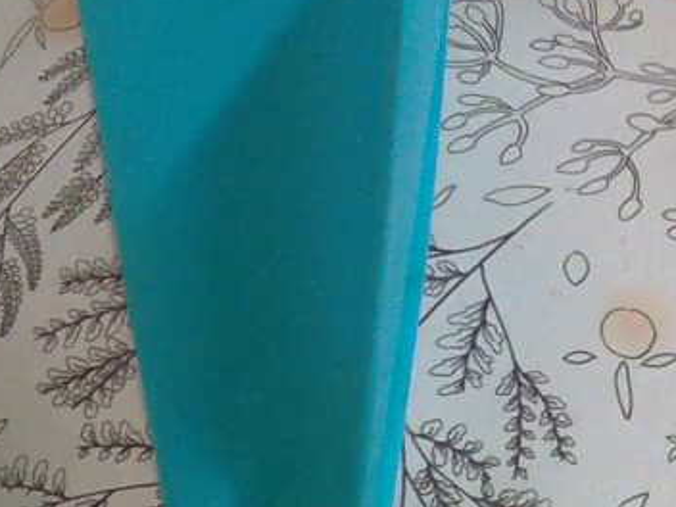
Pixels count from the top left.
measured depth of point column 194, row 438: 0.11 metres
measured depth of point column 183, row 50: 0.15 metres
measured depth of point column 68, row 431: 0.12 metres
